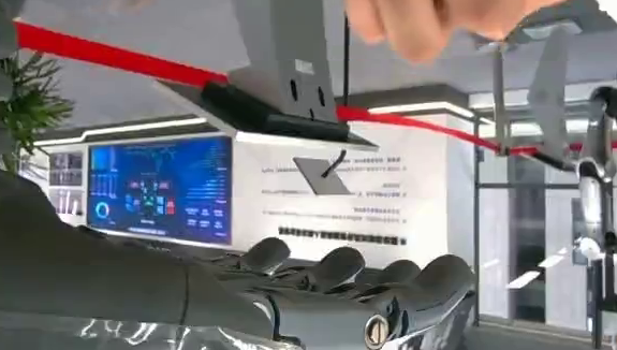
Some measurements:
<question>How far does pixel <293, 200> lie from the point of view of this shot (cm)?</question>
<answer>~596.8 cm</answer>
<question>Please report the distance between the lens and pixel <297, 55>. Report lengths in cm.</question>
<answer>~104.7 cm</answer>
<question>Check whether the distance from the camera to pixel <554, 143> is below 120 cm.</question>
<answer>No</answer>
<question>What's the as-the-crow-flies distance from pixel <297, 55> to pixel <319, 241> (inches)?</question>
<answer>~187.5 in</answer>
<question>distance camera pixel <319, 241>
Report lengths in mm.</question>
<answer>~5685 mm</answer>
